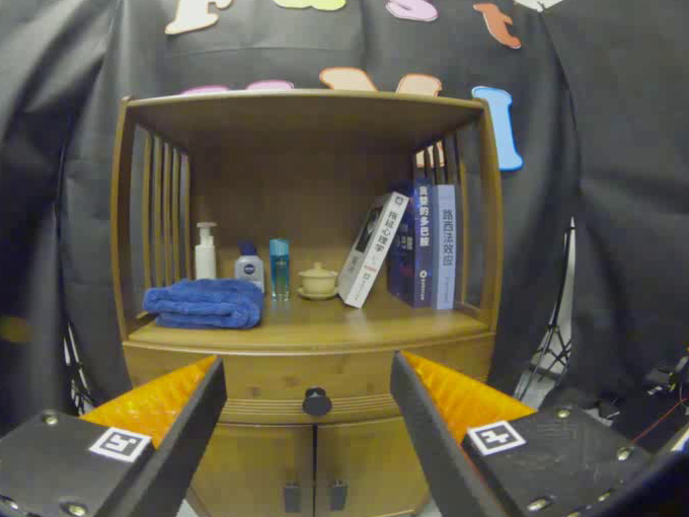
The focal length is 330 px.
Please report the distance between the lens and the folded blue towel at pixel 204,304. (Unit: centimeters) Just the number.
44.8
What depth does the camera see the wooden cabinet at pixel 307,331 at (centimeters)? Just the number.
48.5
The round dark knob at pixel 316,402 is less than 80 centimetres from camera, true?
yes
Quick one: depth of the tripod leg at pixel 550,352 (centimeters)? Just the number.
117.2
